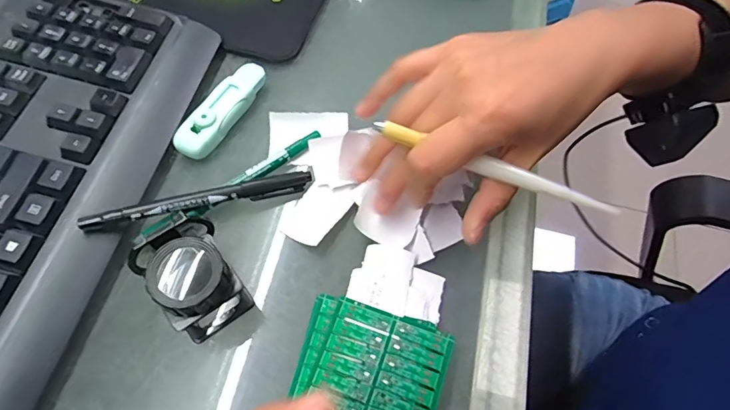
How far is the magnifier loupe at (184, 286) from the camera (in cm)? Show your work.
Edges: (140, 234), (211, 337)
Actual size parallel to the image plane ≈ 7.0 cm
Apparent size = √((211 - 140)² + (337 - 234)²) = 125 px
Focal length ≈ 460 px
Depth = focal length · actual size / apparent size = 460 · 7.0 / 125 = 25.8 cm
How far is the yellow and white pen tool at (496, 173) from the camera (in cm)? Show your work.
Edges: (372, 126), (619, 212)
Actual size parallel to the image plane ≈ 13.9 cm
Apparent size = √((619 - 372)² + (212 - 126)²) = 262 px
Depth = focal length · actual size / apparent size = 460 · 13.9 / 262 = 24.4 cm
